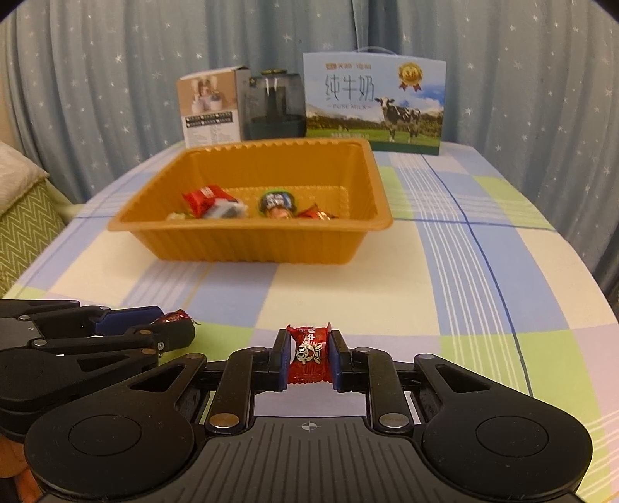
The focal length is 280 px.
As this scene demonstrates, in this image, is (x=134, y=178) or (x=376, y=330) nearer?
(x=376, y=330)

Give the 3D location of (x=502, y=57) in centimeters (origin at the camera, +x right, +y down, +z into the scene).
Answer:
(51.4, -55.8, 47.9)

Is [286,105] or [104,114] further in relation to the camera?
[104,114]

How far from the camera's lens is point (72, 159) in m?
0.874

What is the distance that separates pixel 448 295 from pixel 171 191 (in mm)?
348

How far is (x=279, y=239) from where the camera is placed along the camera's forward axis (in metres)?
0.251

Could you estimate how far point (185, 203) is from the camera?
0.369 metres

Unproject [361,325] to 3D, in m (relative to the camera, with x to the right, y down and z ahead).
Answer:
(0.042, 0.046, 0.225)

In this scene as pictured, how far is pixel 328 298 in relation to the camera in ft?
0.817

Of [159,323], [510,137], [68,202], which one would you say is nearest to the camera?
[159,323]

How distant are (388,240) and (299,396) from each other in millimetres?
196

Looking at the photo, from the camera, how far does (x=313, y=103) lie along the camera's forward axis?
498mm

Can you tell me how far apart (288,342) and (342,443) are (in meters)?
0.069

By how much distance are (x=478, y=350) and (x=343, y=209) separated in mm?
228

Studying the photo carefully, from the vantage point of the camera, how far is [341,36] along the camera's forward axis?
51.0 cm

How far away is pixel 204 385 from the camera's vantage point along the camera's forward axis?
0.081 metres

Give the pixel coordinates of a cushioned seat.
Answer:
(23, 217)

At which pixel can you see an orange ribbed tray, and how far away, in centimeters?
(248,244), 26.0 centimeters

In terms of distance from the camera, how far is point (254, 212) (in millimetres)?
356
